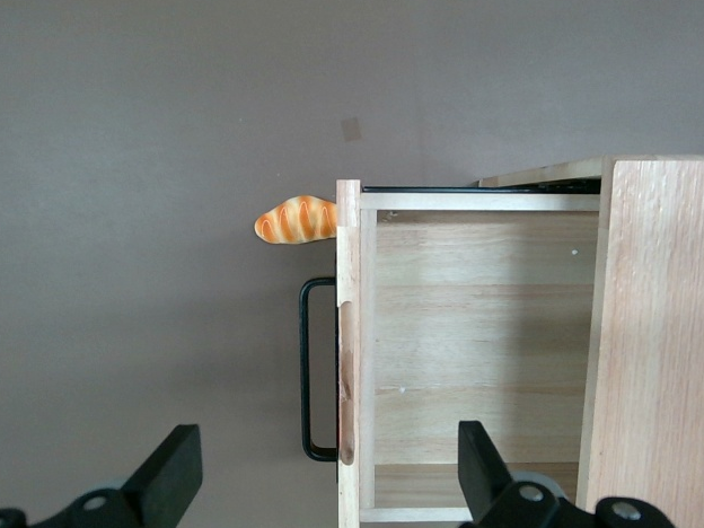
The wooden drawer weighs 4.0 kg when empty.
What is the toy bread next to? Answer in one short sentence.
The toy bread is next to the front panel of the open drawer.
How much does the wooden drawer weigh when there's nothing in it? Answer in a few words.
4.0 kg
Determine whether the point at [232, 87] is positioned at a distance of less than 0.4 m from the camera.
no
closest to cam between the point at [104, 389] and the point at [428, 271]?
point at [428, 271]
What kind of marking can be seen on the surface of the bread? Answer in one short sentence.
The bread has orange-brown diagonal stripes across it.
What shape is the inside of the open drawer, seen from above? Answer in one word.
Rectangular
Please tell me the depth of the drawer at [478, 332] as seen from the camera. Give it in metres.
0.427
